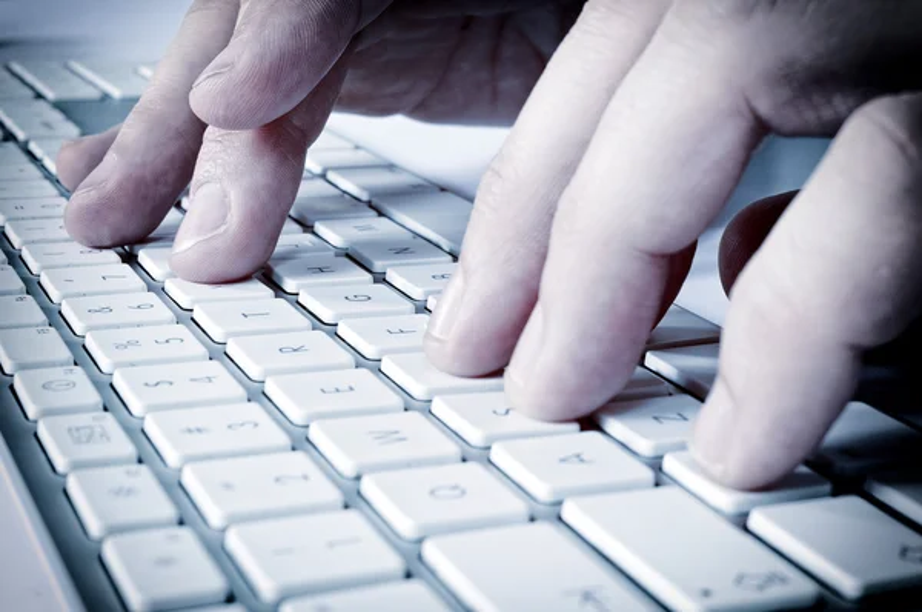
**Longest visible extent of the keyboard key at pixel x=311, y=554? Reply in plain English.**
around 1.8 cm

